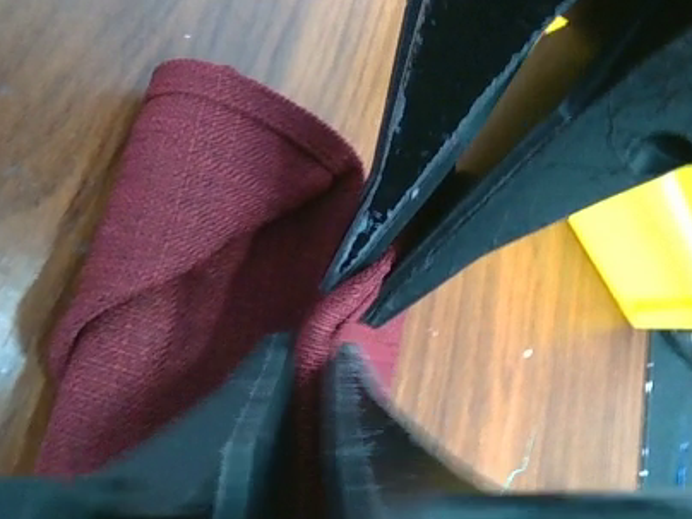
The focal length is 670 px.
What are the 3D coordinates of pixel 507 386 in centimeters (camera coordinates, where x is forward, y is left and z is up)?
(29.0, -7.0, -5.5)

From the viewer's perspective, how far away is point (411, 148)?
4.34 inches

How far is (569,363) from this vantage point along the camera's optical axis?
0.345 metres

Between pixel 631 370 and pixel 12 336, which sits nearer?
pixel 12 336

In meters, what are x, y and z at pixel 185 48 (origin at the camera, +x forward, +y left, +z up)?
(0.176, 0.043, 0.056)

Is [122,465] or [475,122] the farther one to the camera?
[475,122]

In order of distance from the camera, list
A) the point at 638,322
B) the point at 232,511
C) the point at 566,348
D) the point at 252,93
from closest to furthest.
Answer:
1. the point at 232,511
2. the point at 252,93
3. the point at 566,348
4. the point at 638,322

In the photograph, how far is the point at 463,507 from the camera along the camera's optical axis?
0.033 metres

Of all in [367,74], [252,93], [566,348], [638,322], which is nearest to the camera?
[252,93]

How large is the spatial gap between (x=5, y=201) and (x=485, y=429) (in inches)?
7.95

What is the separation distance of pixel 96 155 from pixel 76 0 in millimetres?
36

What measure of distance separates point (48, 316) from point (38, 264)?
1.1 cm

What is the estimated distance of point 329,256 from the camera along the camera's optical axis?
0.172 meters

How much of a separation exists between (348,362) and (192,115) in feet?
0.227

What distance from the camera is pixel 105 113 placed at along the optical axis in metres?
0.155

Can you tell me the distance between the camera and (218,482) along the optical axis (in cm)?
7.4

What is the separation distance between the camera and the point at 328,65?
22.1 centimetres

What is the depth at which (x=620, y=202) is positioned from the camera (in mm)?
328

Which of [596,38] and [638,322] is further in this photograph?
[638,322]

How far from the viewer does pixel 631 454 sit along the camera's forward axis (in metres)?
0.399

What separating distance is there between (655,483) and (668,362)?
92 millimetres

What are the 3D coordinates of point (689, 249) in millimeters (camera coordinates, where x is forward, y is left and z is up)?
(328, -170, 5)

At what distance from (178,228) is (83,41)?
0.050 metres
